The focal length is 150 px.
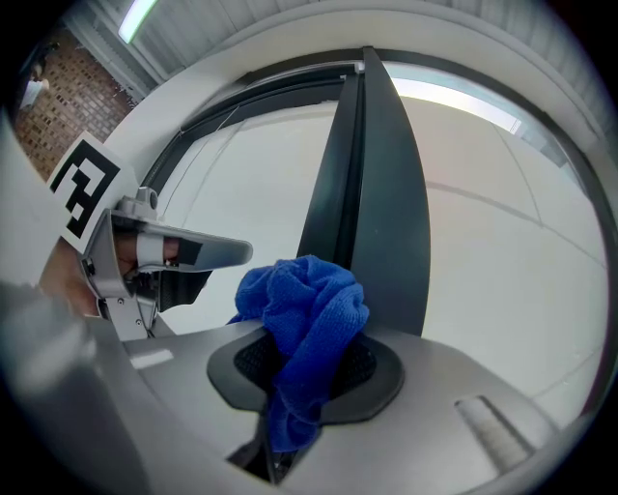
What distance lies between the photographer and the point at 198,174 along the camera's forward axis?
40.8 cm

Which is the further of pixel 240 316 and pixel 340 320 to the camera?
pixel 240 316

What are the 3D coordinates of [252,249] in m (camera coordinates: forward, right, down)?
(0.158, -0.064, 0.006)

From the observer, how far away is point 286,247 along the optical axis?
9.21 inches

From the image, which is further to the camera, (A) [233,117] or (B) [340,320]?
(A) [233,117]

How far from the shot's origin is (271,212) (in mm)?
264

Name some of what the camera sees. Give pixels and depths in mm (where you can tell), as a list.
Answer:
- dark vertical window frame post (372,194)
- bunched blue cloth (307,323): 79 mm

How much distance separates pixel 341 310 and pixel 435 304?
180 millimetres

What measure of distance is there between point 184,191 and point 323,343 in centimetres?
59.9

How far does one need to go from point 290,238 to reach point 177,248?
163mm

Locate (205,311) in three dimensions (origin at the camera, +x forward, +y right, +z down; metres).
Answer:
(0.237, -0.205, 0.133)

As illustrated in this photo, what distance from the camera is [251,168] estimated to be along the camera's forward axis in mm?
326

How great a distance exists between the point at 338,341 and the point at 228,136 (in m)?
0.677

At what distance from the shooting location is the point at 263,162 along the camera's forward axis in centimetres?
32.1

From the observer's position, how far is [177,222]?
35.6 centimetres

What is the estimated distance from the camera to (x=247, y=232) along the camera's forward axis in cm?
26.4

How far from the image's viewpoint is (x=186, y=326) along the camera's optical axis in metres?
0.240

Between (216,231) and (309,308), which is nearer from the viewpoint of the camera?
(309,308)
